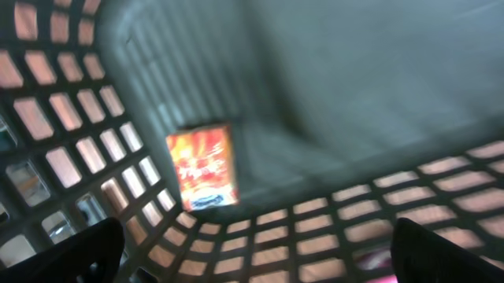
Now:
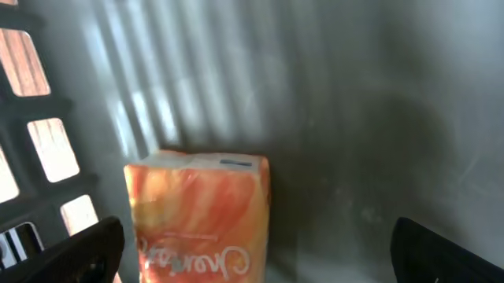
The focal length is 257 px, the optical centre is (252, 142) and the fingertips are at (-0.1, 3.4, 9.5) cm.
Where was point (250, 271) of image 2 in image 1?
[227, 169]
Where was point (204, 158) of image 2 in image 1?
[199, 127]
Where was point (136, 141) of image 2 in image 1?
[164, 129]
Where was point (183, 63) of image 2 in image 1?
[182, 88]
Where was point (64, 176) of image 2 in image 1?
[136, 149]
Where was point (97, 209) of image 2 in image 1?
[153, 163]
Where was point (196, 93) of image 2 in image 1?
[190, 101]
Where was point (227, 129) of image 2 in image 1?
[207, 115]
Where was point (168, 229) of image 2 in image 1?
[190, 158]
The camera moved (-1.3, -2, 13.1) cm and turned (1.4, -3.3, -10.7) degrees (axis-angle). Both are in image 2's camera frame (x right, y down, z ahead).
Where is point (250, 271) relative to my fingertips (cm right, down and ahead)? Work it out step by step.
Match in image 1: (227, 169)
Lens distortion: small
With the camera's turn undone = (227, 169) rotated by (-1.4, 3.3, 10.7) degrees = (237, 171)
Shift in y = 171 - 271 = -100 px
Pixels from centre = 171 - 142 = 29 px
Depth = (focal length * move down - pixels from centre * move ahead) / shift = (257 * (-2) - 29 * 13.1) / (-100) = (-514 - 379.9) / (-100) = -893.9 / (-100) = 8.9 cm
Right of the camera = (x - centre x) * depth / focal length = (250 - 252) * 8.9 / 257 = -0.1 cm
Down from the camera = (y - centre y) * depth / focal length = (271 - 142) * 8.9 / 257 = 4.5 cm
From the fingertips = (right, down, depth) - fingertips = (-0.1, 4.5, 8.9) - (-0.1, 3.4, 9.5) = (0.0, 1.1, -0.6) cm
Is that point where the fingertips would close? yes
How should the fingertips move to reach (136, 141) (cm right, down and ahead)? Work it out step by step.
Match in image 1: (164, 129)
Lens distortion: small
With the camera's turn undone = (164, 129) rotated by (-1.4, 3.3, 10.7) degrees = (184, 121)
Shift in x = 184 - 136 = 48 px
Pixels from centre = 184 - 252 = -68 px
Depth = (focal length * move right - pixels from centre * move ahead) / shift = (257 * (-1.3) - (-68) * 13.1) / 48 = (-334.1 - (-890.8)) / 48 = 556.7 / 48 = 11.6 cm
Right of the camera = (x - centre x) * depth / focal length = (136 - 252) * 11.6 / 257 = -5.2 cm
Down from the camera = (y - centre y) * depth / focal length = (141 - 142) * 11.6 / 257 = 0.0 cm
From the fingertips = (right, down, depth) - fingertips = (-5.2, 0.0, 11.6) - (-0.1, 3.4, 9.5) = (-5.1, -3.4, 2.1) cm
Is that point where the fingertips would close? no
